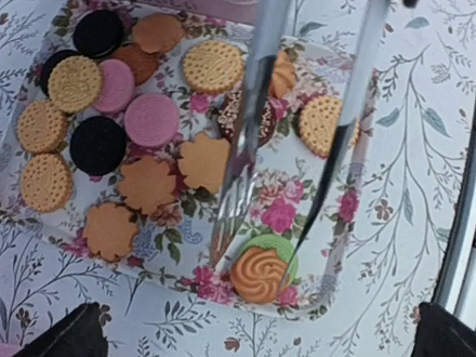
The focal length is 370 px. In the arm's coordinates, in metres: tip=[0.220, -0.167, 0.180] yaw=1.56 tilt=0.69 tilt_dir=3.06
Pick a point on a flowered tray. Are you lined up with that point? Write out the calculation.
Flowered tray: at (172, 239)
Where the gripper would land, going straight down: (247, 271)
Offset right in the picture ≈ -0.056 m
Offset up in the picture ≈ 0.020 m
Picture right, in the arm's axes = (cos(yaw), sin(yaw)) = (cos(1.56), sin(1.56)) = (0.011, 1.000)
Picture up, in the arm's axes = (-sin(yaw), cos(yaw)) = (-1.000, 0.011)
Move = offset right × picture right + offset up × picture up = -0.056 × (0.011, 1.000) + 0.020 × (-1.000, 0.011) = (-0.021, -0.056) m
New position = tip + move = (0.220, -0.167) + (-0.021, -0.056) = (0.199, -0.223) m
Distance to move = √((-0.021)² + (-0.056)²) = 0.060 m
Lined up (within 0.02 m)? 0.060 ≥ 0.02, so no
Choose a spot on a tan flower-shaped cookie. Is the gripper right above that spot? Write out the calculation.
Tan flower-shaped cookie: at (146, 187)
Where the gripper would land, going straight down: (247, 271)
Offset right in the picture ≈ -0.074 m
Offset up in the picture ≈ 0.057 m
Picture right, in the arm's axes = (cos(yaw), sin(yaw)) = (cos(1.56), sin(1.56)) = (0.011, 1.000)
Picture up, in the arm's axes = (-sin(yaw), cos(yaw)) = (-1.000, 0.011)
Move = offset right × picture right + offset up × picture up = -0.074 × (0.011, 1.000) + 0.057 × (-1.000, 0.011) = (-0.058, -0.073) m
New position = tip + move = (0.220, -0.167) + (-0.058, -0.073) = (0.162, -0.240) m
Distance to move = √((-0.058)² + (-0.073)²) = 0.093 m
Lined up (within 0.02 m)? 0.093 ≥ 0.02, so no
